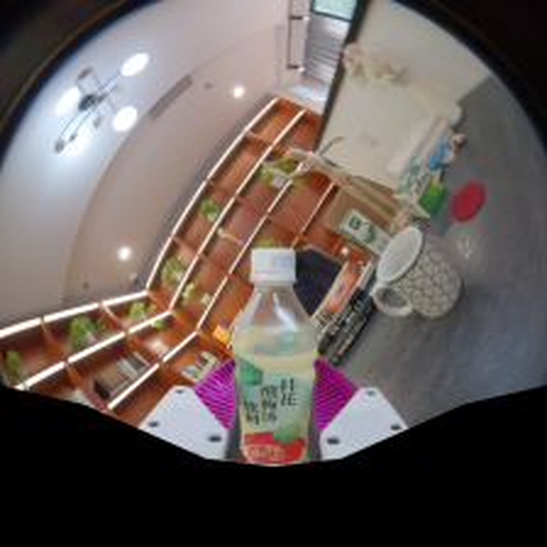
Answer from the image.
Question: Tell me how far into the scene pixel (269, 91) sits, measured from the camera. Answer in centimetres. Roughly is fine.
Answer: 222 centimetres

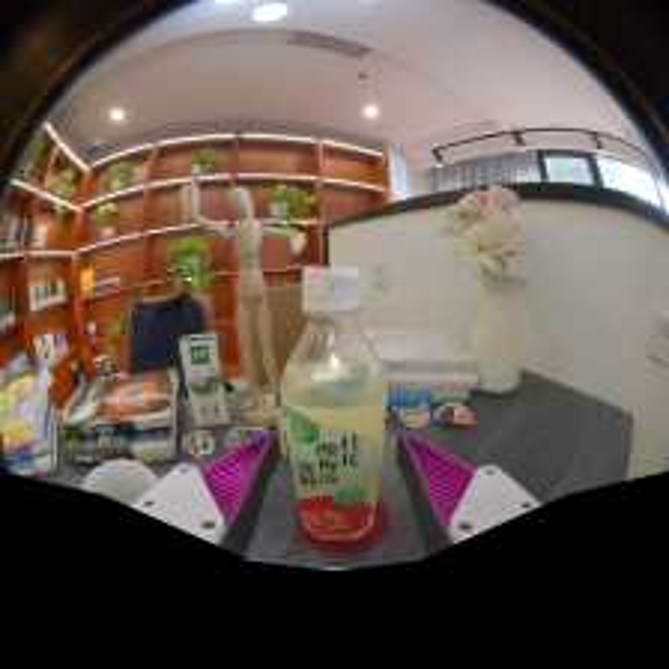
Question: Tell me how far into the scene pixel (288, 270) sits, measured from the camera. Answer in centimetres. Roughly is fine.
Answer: 234 centimetres

